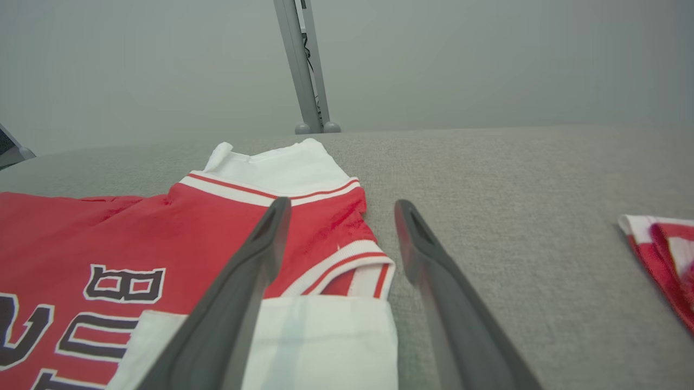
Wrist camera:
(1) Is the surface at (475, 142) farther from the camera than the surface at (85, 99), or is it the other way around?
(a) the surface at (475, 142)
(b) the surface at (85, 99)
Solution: (b) the surface at (85, 99)
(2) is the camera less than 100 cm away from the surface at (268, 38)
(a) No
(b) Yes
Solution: (b) Yes
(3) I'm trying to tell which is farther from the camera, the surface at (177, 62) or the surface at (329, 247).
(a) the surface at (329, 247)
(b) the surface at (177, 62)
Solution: (b) the surface at (177, 62)
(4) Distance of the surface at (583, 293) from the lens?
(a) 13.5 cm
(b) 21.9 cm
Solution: (a) 13.5 cm
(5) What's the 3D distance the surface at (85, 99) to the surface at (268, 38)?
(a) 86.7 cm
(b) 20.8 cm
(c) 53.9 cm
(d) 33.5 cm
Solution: (c) 53.9 cm
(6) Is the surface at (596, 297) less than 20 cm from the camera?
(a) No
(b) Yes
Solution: (b) Yes
